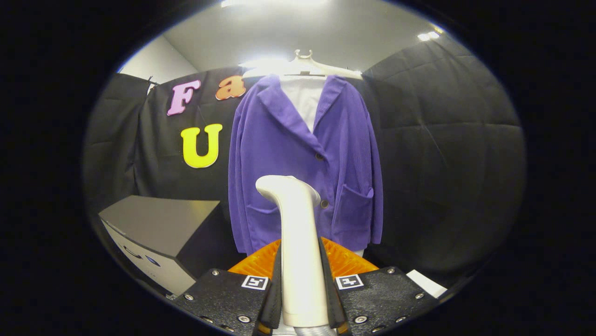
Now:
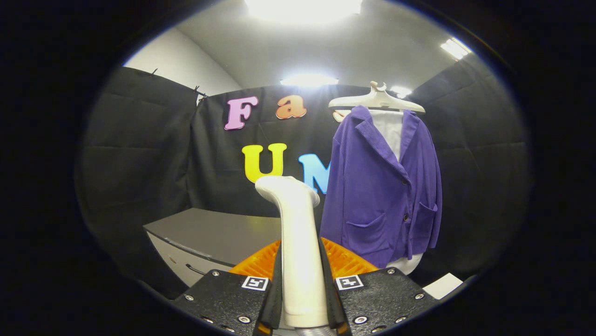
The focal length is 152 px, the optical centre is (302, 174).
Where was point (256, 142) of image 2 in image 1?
[194, 125]
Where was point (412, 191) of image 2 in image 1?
[331, 170]
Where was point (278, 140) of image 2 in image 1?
[215, 121]
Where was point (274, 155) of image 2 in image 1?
[209, 137]
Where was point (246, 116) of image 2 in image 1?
[187, 100]
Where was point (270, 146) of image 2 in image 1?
[206, 128]
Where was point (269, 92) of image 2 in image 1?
[213, 75]
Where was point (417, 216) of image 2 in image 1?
[343, 203]
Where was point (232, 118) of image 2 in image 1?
[174, 103]
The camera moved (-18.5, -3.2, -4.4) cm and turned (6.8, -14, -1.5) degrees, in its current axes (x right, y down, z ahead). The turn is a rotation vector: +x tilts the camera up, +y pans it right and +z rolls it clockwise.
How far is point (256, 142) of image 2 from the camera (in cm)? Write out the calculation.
In image 1: (194, 125)
Lens distortion: too large to triangulate
Depth by eye ≈ 104.7 cm
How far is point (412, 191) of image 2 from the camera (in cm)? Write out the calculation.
In image 1: (331, 170)
Lens distortion: too large to triangulate
Depth by eye ≈ 38.5 cm
